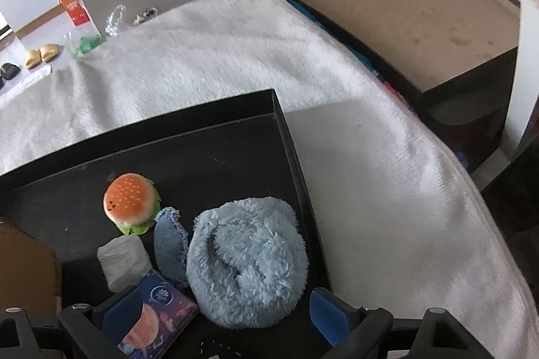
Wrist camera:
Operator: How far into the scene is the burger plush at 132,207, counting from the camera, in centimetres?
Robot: Approximately 25.7 centimetres.
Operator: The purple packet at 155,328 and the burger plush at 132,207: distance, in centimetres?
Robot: I'd say 10.3 centimetres.
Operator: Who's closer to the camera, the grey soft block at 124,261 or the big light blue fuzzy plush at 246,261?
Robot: The big light blue fuzzy plush is closer.
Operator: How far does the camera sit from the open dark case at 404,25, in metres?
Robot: Around 0.345 metres.
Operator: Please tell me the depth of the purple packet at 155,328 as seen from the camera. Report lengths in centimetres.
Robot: Roughly 21.7 centimetres.
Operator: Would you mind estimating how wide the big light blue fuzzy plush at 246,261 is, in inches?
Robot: About 3.0 inches, judging by the image.
